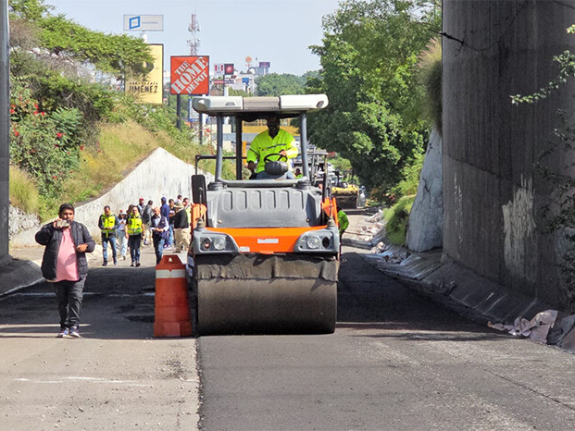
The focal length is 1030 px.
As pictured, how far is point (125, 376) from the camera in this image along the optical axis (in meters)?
10.2

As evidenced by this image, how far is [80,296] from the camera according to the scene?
13988 mm

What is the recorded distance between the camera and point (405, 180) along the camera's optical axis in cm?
6684

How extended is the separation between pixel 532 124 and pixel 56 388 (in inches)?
386

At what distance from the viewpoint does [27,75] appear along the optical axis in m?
43.5

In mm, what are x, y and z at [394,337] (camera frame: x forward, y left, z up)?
(13518, -1412, -1601)

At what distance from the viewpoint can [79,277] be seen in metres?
13.9

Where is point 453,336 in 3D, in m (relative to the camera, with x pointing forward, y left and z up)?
(13.72, -2.21, -1.61)

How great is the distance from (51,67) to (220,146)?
3664 cm

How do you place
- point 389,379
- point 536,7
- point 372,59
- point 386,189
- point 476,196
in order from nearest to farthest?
1. point 389,379
2. point 536,7
3. point 476,196
4. point 372,59
5. point 386,189

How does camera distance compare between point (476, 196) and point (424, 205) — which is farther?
point (424, 205)

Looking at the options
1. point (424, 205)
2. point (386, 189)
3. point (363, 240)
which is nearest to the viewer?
point (424, 205)

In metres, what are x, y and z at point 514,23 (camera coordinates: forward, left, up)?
(17.92, -3.96, 3.35)

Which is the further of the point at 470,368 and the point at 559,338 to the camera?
the point at 559,338

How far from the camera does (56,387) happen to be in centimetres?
963

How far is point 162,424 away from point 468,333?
23.3ft

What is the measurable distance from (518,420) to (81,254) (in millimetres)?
7559

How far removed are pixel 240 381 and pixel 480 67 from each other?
1303 cm

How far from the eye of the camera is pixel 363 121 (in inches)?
2826

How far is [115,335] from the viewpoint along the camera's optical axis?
14111 mm

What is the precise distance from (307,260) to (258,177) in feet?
6.73

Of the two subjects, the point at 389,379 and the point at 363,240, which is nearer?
the point at 389,379

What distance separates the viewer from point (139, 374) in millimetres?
10389
